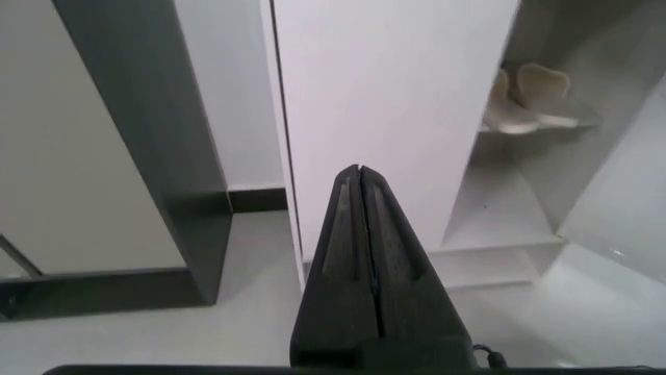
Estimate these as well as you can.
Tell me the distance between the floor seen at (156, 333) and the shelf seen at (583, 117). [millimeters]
833 millimeters
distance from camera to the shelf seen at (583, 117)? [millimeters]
515 millimeters
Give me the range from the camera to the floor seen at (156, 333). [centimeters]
64 centimeters
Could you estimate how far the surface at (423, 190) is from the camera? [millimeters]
506 millimeters
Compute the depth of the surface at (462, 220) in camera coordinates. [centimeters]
65 centimeters
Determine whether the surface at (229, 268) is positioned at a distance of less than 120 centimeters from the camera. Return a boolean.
true
